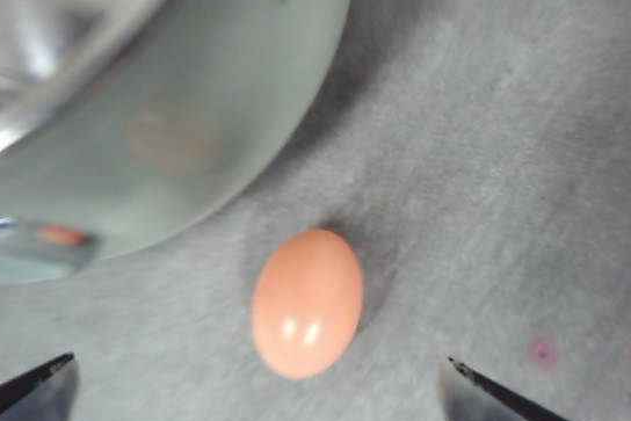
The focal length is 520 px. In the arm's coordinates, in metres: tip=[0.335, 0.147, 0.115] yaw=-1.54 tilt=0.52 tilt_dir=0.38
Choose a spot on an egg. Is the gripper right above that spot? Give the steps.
Egg: at (307, 303)
Going straight down, the gripper lands at: (300, 354)
Offset right in the picture ≈ 0.004 m
Offset up in the picture ≈ 0.019 m
Picture right, in the arm's axes = (cos(yaw), sin(yaw)) = (cos(-1.54), sin(-1.54)) = (0.031, -1.000)
Picture up, in the arm's axes = (-sin(yaw), cos(yaw)) = (1.000, 0.031)
Move = offset right · picture right + offset up · picture up = 0.004 · (0.031, -1.000) + 0.019 · (1.000, 0.031) = (0.019, -0.003) m
Goal = tip + move = (0.335, 0.147) + (0.019, -0.003) = (0.354, 0.144) m
Length of the move = √(0.019² + (-0.003)²) = 0.019 m
Lined up (within 0.02 m)? 0.019 < 0.02, so yes
